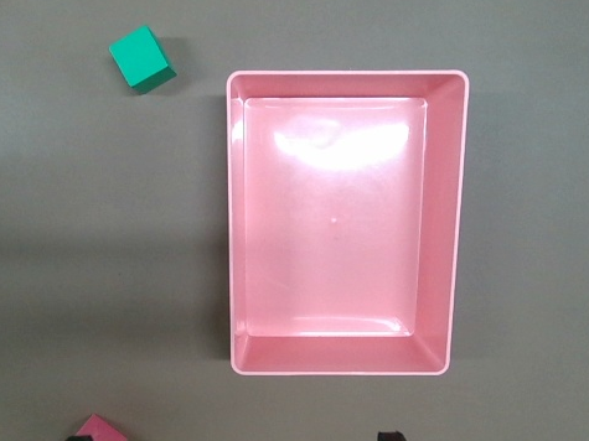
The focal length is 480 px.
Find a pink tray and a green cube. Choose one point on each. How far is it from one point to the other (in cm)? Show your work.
Pink tray: at (450, 213), depth ≈ 51.4 cm
Green cube: at (139, 60), depth ≈ 51.9 cm
Gap across the image ≈ 37.6 cm
Depth gap = 51.9 − 51.4 = 0.5 cm
Distance = √(gap across the image² + depth gap²) = √(37.6² + 0.5²) = 37.6 cm
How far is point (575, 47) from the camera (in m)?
0.549
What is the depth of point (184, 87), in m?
0.570
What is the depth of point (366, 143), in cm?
57.6
